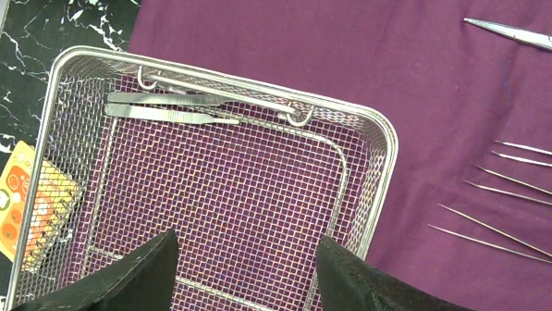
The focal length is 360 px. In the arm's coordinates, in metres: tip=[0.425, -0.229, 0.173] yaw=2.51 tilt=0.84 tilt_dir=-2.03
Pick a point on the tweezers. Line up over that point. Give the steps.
Tweezers: pixel (521, 38)
Going straight down, the gripper lands at: (282, 212)
Offset right in the picture ≈ 0.172 m
Offset up in the picture ≈ 0.129 m
Picture right, in the arm's axes = (cos(yaw), sin(yaw)) = (cos(2.51), sin(2.51)) = (-0.807, 0.590)
Picture up, in the arm's axes = (-sin(yaw), cos(yaw)) = (-0.590, -0.807)
Move = offset right × picture right + offset up × picture up = 0.172 × (-0.807, 0.590) + 0.129 × (-0.590, -0.807) = (-0.215, -0.003) m
Goal = tip + move = (0.425, -0.229) + (-0.215, -0.003) = (0.210, -0.232) m
Distance to move = √((-0.215)² + (-0.003)²) = 0.215 m
Lined up to begin with (within 0.02 m)? 0.215 ≥ 0.02, so no
